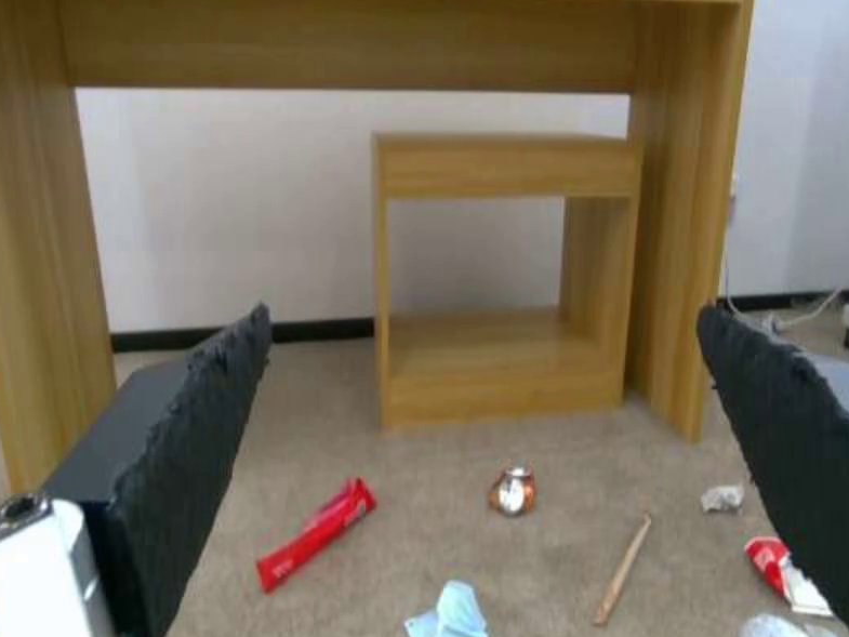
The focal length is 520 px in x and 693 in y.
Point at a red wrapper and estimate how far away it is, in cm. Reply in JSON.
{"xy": [355, 500], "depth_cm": 90.7}
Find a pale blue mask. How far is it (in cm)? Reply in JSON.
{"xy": [449, 635], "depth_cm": 67.5}
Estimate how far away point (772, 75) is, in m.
1.682
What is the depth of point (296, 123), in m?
1.471
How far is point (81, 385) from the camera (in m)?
1.115
